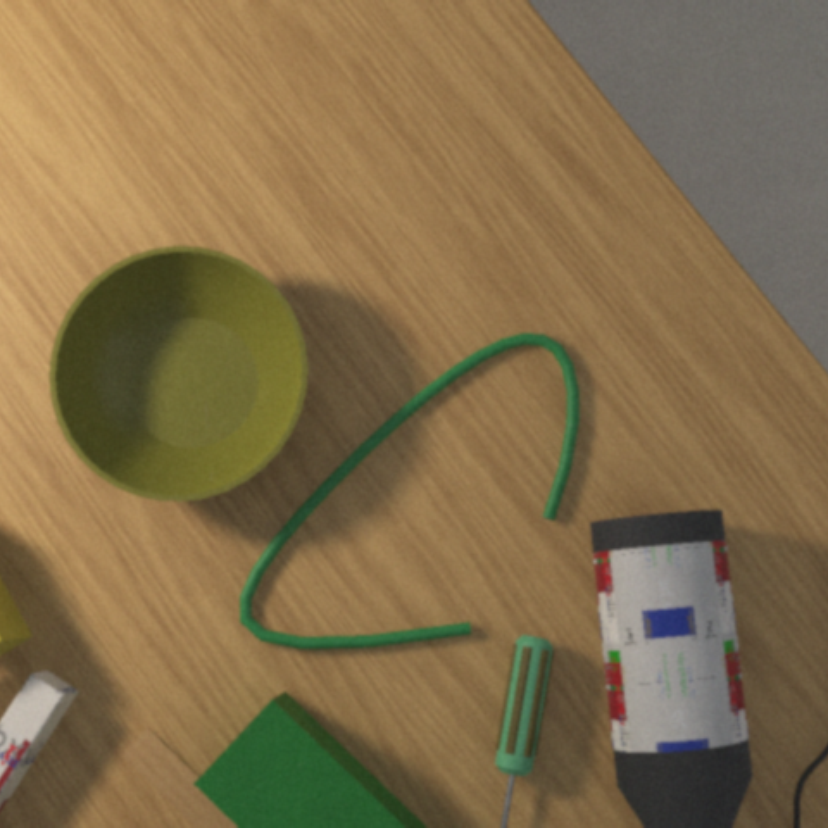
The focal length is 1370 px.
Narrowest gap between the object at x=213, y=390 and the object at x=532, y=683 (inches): 6
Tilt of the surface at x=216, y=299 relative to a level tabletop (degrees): 44
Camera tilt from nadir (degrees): 7
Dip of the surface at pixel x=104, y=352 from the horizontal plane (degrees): 46
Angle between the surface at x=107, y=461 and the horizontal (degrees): 64
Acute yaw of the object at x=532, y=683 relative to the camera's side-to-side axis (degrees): 80
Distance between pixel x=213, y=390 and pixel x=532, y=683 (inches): 9
